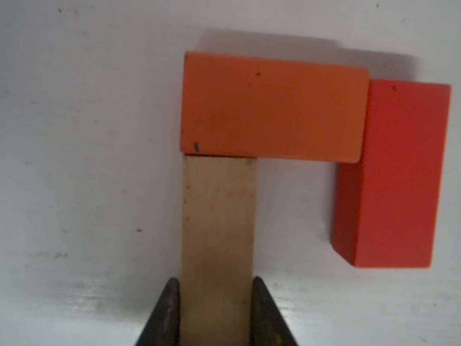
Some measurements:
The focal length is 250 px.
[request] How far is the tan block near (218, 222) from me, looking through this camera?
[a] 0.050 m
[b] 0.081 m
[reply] b
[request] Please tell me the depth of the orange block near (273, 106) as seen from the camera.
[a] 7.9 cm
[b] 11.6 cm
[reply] a
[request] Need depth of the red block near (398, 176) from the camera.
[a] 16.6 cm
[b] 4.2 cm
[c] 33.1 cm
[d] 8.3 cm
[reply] d
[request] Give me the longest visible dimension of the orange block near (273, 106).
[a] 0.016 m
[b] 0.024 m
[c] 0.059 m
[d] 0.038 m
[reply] c
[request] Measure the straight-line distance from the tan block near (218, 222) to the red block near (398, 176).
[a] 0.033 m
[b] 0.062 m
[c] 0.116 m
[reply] b
